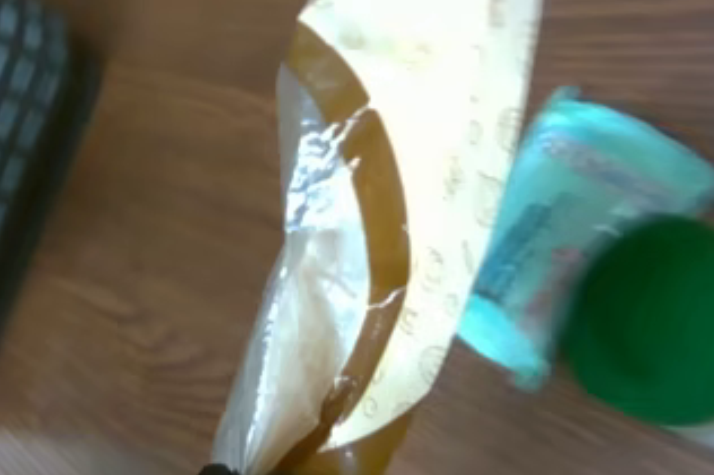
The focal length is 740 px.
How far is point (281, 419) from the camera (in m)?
0.098
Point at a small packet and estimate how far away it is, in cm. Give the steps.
Pixel: (606, 173)
Endpoints: (475, 350), (650, 128)
Apparent size = √((650 - 475)² + (350 - 128)²) = 283 px
Actual size ≈ 12.1 cm
Depth = focal length × actual size / apparent size = 740 × 12.1 / 283 = 31.6 cm
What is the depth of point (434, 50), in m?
0.113
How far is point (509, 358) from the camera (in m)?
0.324
